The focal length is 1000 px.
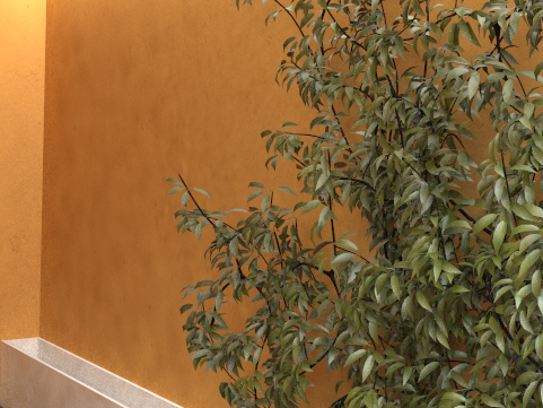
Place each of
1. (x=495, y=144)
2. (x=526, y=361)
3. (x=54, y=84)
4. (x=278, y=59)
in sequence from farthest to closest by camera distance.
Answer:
1. (x=54, y=84)
2. (x=278, y=59)
3. (x=526, y=361)
4. (x=495, y=144)

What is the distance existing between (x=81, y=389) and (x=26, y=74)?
207 centimetres

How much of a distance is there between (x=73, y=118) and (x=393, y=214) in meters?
3.23

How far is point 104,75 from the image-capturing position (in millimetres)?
5498

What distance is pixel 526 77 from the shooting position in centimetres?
307

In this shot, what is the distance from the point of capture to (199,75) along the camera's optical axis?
4.66m

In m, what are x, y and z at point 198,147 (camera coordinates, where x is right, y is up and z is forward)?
(-0.34, 0.27, 4.68)

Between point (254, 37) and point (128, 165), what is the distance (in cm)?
132

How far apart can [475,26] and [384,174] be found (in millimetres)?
598

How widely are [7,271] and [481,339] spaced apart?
415cm

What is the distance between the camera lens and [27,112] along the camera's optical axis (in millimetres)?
6161

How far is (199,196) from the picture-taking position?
468 centimetres

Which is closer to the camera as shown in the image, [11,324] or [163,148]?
[163,148]

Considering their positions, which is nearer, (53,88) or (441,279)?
(441,279)

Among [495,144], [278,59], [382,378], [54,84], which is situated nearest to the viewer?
[495,144]

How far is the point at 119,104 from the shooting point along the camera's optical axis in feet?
17.6

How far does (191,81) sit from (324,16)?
1.04m

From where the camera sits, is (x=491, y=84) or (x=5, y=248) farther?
(x=5, y=248)

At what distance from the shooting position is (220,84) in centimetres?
451

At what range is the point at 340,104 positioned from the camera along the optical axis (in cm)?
381

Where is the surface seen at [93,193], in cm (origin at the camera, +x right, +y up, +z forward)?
(-101, 6, 564)

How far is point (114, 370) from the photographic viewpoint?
5440mm

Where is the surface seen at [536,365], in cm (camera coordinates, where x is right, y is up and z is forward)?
(68, -41, 262)
